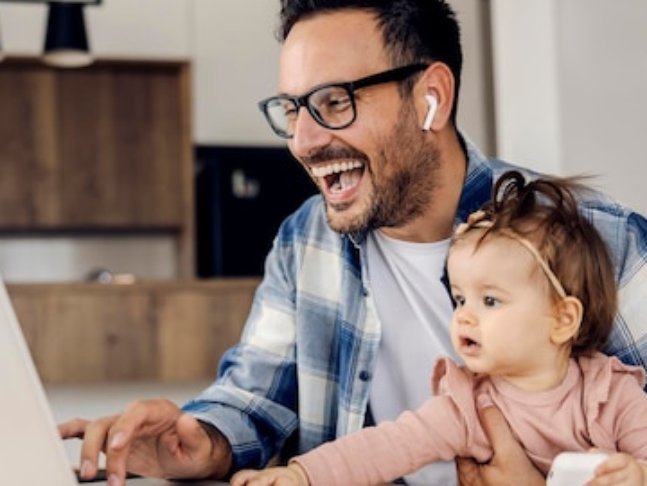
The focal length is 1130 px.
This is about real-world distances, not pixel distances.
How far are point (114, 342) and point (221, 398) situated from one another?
7.36 feet

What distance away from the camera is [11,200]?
5.67 m

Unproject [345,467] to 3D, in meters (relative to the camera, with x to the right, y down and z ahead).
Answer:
(0.02, 0.23, 1.14)

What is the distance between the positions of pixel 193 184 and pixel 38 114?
867mm

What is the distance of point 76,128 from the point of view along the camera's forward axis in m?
5.79

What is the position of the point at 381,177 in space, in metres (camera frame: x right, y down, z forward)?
(0.08, -0.09, 1.53)

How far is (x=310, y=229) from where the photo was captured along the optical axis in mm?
1638

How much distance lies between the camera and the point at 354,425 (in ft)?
4.92

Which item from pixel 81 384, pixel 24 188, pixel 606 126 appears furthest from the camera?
pixel 24 188

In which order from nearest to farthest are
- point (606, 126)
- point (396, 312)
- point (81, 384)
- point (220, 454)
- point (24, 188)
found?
1. point (220, 454)
2. point (396, 312)
3. point (81, 384)
4. point (606, 126)
5. point (24, 188)

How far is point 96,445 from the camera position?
3.70 feet

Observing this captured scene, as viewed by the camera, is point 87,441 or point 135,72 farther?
point 135,72

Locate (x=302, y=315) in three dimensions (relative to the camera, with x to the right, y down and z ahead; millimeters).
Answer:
(-29, 102, 1578)

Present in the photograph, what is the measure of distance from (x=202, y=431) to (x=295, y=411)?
292 millimetres

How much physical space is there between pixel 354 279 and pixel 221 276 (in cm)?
425

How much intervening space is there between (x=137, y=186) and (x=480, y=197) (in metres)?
4.44

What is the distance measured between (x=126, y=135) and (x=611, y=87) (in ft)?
8.26

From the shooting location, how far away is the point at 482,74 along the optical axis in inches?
249

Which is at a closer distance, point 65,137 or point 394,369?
point 394,369

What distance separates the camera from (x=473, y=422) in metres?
1.23

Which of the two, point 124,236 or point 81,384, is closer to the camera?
point 81,384

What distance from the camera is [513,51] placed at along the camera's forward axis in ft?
16.1

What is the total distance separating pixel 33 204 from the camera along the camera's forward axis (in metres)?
5.71
